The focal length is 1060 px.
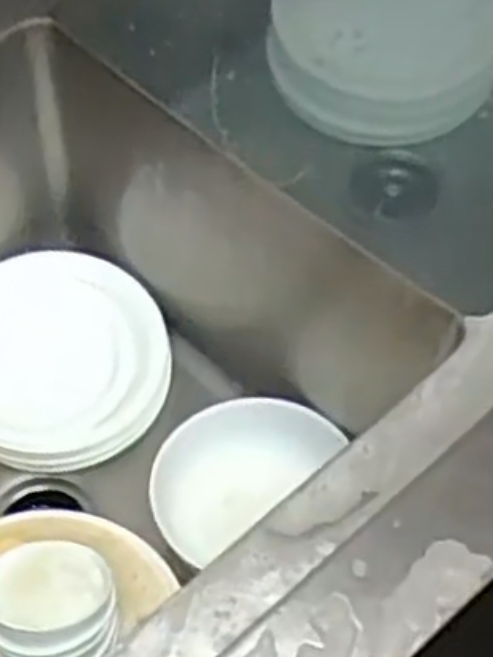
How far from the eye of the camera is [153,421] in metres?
1.05

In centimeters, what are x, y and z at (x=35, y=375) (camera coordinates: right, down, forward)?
(-21.0, 4.5, 104.8)

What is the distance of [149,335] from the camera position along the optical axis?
1090 millimetres

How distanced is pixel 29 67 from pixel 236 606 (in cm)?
61.6

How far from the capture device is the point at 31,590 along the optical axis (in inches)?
32.90

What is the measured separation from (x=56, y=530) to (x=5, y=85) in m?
0.44

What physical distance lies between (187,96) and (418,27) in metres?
0.26

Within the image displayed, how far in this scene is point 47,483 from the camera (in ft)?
3.42

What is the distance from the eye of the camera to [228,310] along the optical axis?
1.05 metres

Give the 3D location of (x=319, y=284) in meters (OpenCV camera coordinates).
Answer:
(0.059, -0.034, 0.909)

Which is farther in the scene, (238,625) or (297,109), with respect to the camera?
(297,109)

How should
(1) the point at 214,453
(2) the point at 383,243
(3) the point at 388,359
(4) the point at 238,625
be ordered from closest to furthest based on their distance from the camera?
(4) the point at 238,625, (3) the point at 388,359, (1) the point at 214,453, (2) the point at 383,243

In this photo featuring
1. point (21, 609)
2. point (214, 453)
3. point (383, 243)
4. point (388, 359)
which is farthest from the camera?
point (383, 243)

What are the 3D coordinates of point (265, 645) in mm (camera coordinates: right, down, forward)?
(12, 182, 597)

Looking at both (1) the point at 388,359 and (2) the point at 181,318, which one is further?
(2) the point at 181,318

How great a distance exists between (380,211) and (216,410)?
26.2cm

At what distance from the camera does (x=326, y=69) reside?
1118mm

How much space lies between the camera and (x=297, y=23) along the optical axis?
3.662ft

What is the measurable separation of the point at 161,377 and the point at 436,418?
1.305 ft

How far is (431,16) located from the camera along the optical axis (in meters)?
1.20

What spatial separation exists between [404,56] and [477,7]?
82 mm

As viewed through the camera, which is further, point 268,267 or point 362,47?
point 362,47

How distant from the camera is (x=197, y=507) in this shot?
1.03 m
